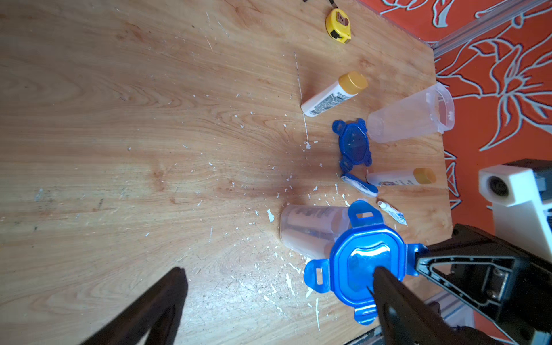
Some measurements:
Prompt: Would the small tube at (x=351, y=83) remain out ahead of the end effector after it moves 400 mm forward?
Response: No.

Prompt: Exercise: find the lateral displacement from the fingertips to the small tube at (x=351, y=83). I need it in mm. A rough figure will do. Leave out the unit. Use signs: + is right.
Response: 100

Prompt: Gripper-frame vertical error to the small tube at (x=351, y=83) (mm)? A rough figure will do. Leave out the unit. Count up as positive.
Response: 64

